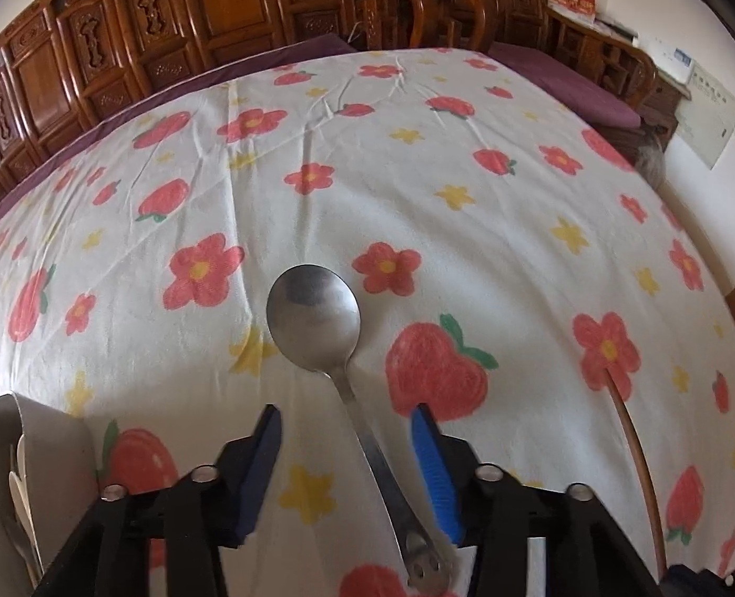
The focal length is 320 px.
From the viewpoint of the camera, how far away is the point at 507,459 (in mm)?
121

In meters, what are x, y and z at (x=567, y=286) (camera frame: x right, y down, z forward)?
(0.119, -0.010, 0.166)

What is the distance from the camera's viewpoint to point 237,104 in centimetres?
29.4

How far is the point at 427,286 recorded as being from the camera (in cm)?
16.6

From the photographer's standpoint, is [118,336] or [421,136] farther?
[421,136]

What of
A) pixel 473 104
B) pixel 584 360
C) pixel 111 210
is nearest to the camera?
pixel 584 360

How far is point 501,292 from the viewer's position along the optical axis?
16.4cm

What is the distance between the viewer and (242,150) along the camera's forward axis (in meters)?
0.239

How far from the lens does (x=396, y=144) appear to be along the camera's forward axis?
233mm

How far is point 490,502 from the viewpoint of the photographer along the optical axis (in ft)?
0.204

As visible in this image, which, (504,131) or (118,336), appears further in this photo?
(504,131)

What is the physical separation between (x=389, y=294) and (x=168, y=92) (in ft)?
3.124

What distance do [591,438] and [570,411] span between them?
2.0 centimetres

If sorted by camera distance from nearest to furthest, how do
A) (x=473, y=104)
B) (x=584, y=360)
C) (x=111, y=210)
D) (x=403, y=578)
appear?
(x=403, y=578) → (x=584, y=360) → (x=111, y=210) → (x=473, y=104)

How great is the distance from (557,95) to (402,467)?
2.645 ft

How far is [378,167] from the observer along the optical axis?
21.7 cm

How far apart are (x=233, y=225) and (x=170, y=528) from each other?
180mm

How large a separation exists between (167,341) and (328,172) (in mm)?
152

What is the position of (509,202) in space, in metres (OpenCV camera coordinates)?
(0.097, -0.067, 0.200)

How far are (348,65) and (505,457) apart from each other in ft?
1.457

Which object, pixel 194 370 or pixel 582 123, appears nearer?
pixel 194 370

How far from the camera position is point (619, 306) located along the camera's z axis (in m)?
0.160

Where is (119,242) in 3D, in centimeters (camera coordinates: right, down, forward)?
(-19.0, -4.9, 19.4)
